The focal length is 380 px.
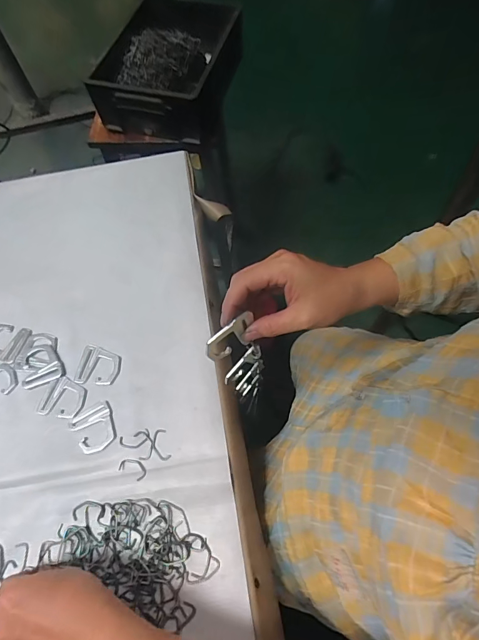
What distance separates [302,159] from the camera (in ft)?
5.029

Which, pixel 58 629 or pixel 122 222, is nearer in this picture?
pixel 58 629

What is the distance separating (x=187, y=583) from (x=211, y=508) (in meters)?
0.069

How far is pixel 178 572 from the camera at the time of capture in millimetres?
375

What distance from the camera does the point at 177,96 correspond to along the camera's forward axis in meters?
0.734

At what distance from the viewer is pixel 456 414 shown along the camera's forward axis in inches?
9.71

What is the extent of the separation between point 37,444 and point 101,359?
11.6cm

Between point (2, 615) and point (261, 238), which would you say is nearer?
point (2, 615)

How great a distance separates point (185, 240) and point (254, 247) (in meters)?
1.046

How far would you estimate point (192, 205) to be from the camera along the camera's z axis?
560 millimetres

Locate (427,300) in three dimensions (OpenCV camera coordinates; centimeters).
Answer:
(17.2, -1.8, 35.0)

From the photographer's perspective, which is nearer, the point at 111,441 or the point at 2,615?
the point at 2,615

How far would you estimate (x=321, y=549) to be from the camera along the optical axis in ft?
1.220

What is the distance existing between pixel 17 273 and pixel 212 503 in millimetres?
405

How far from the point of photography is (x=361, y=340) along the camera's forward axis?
1.918 ft

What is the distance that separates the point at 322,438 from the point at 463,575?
21.0 cm

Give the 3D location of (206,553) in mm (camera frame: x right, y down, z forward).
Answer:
(-33, 231, 380)

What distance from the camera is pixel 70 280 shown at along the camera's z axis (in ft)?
1.717

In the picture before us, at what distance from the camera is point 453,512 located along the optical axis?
0.217 m

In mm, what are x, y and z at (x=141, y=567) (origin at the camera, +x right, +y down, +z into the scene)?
(-96, 244, 377)

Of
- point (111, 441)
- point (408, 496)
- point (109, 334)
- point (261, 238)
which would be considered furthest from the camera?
point (261, 238)

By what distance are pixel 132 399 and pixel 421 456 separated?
0.318 meters

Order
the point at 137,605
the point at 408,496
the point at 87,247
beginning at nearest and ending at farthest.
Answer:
the point at 408,496 < the point at 137,605 < the point at 87,247
